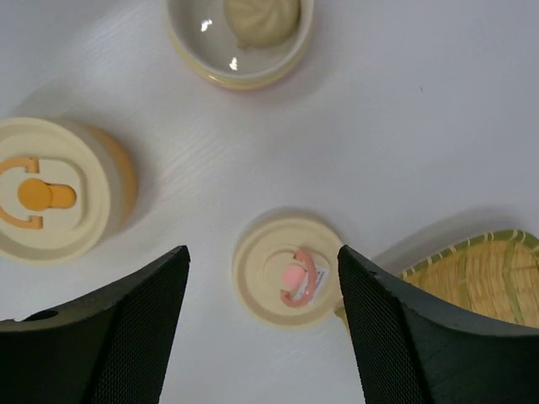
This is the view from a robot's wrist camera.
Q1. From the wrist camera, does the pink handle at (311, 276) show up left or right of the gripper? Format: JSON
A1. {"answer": "right"}

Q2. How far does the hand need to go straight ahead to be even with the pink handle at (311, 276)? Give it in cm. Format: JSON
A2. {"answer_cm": 6.7}

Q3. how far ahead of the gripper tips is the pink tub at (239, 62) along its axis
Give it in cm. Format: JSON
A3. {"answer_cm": 19.3}

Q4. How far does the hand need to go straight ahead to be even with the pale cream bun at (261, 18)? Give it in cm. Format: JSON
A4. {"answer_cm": 18.4}

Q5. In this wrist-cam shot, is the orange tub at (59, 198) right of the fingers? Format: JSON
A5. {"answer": false}

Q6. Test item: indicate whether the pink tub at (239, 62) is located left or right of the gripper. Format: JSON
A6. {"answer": "left"}

